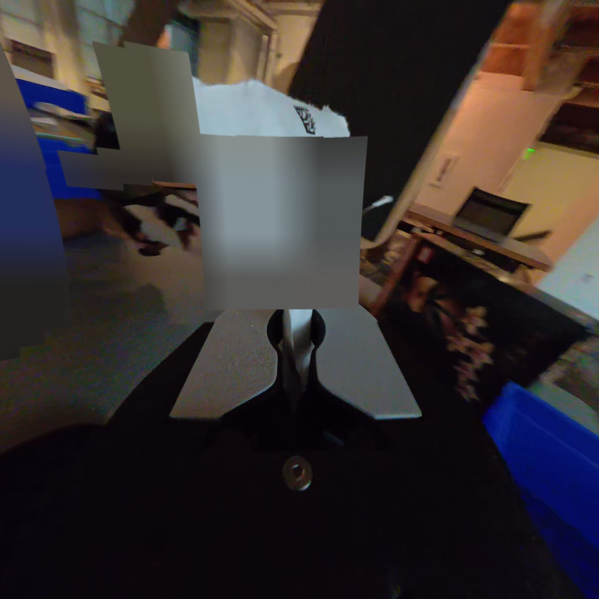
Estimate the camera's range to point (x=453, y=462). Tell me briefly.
About 0.055 meters.
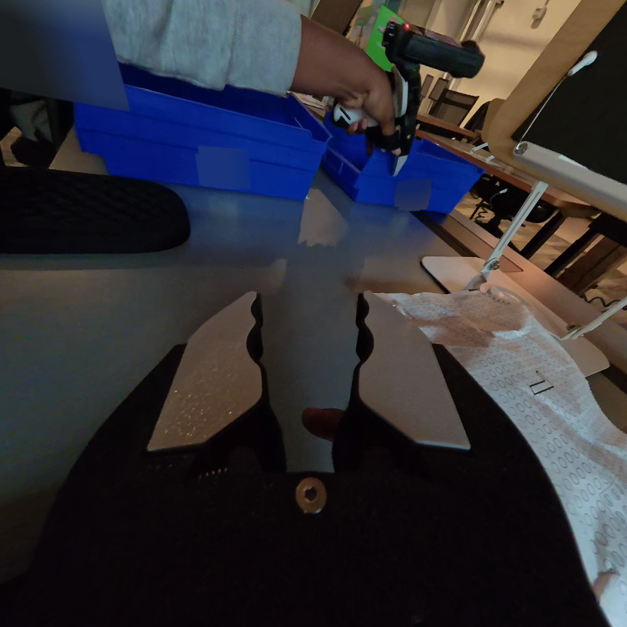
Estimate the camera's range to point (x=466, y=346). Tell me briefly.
About 0.218 meters.
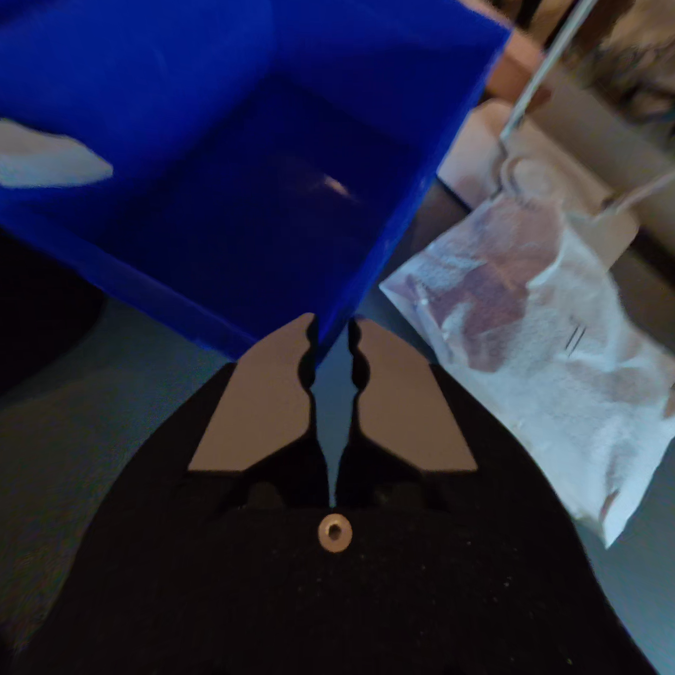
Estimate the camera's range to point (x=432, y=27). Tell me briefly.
About 0.209 meters.
